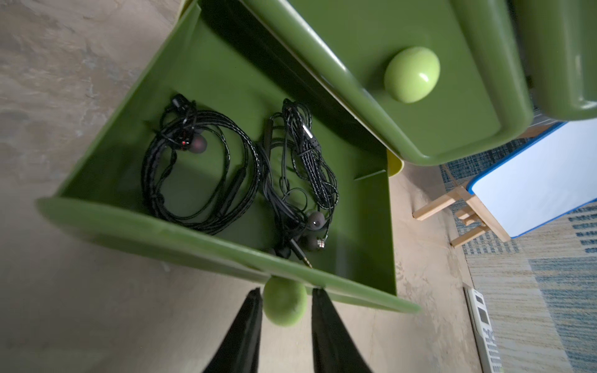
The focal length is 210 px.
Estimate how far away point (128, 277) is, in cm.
9.9
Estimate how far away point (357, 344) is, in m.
0.18
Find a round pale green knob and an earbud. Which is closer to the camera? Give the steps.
Round pale green knob: pixel (411, 76), depth: about 9.2 cm
Earbud: pixel (316, 220), depth: about 15.7 cm
Depths: 9.2 < 15.7
Answer: round pale green knob
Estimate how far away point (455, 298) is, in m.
0.37
